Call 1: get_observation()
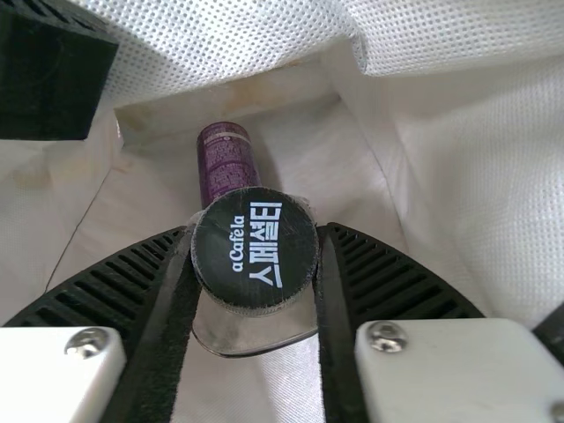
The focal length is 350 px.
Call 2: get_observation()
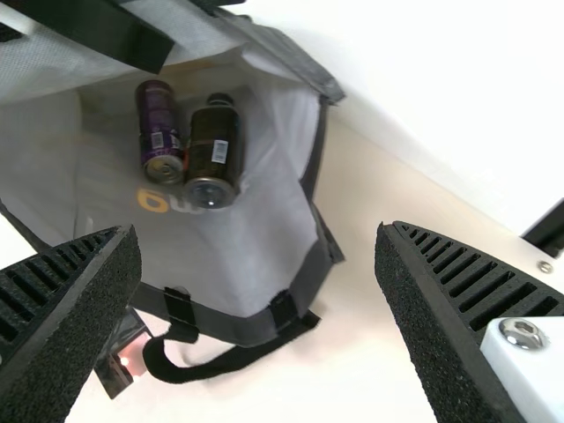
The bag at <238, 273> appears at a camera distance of three hundred eighty-four millimetres.
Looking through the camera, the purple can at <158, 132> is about four hundred thirty-four millimetres away.
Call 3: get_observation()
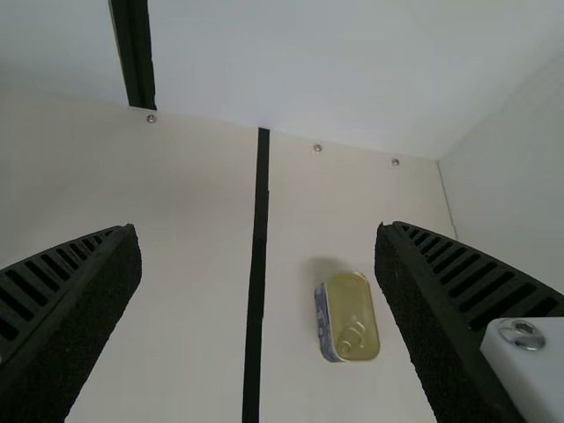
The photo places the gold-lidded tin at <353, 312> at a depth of three hundred eighty-nine millimetres.
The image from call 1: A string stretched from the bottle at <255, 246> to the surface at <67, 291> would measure forty-seven millimetres.
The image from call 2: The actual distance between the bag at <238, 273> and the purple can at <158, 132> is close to two hundred five millimetres.
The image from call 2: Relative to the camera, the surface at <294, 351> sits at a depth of three hundred forty-one millimetres.
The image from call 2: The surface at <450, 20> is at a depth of three hundred nineteen millimetres.
